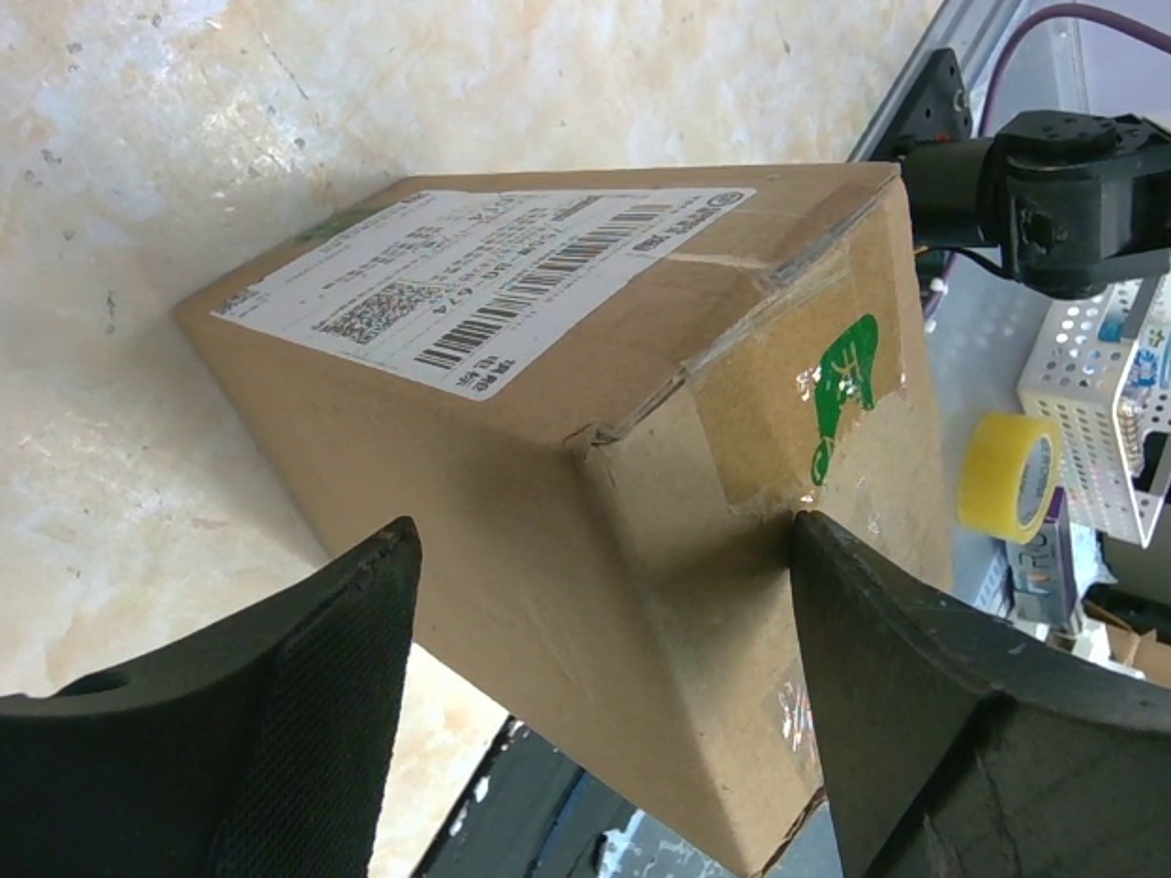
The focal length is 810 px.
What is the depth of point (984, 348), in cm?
65.9
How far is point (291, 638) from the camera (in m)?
0.088
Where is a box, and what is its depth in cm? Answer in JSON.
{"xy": [586, 366], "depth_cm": 13.4}
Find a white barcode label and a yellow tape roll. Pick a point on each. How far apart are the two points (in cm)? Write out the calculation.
White barcode label: pixel (443, 291), depth ≈ 18.0 cm
Yellow tape roll: pixel (1012, 454), depth ≈ 65.1 cm
Gap in the image plane ≈ 36.6 cm
Depth gap = 65.1 - 18.0 = 47.1 cm
Straight-line distance = sqrt(gap in the image plane^2 + depth gap^2) = sqrt(36.6^2 + 47.1^2) = 59.6 cm
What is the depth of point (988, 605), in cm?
78.8
